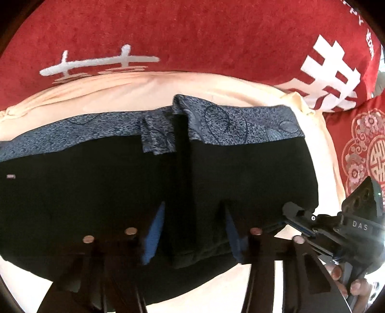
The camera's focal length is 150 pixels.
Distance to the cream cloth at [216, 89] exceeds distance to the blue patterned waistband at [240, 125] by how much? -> Estimated 1.3 in.
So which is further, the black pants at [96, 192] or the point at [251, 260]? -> Farther: the black pants at [96, 192]
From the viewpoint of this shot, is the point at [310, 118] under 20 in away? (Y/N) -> Y
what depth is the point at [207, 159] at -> 5.0 in, roughly.
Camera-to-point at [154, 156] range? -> About 5.3 in.
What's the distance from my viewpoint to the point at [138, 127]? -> It's 5.5 in away.
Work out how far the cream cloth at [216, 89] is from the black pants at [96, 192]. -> It comes to 7.6 in.
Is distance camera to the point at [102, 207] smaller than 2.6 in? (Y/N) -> N
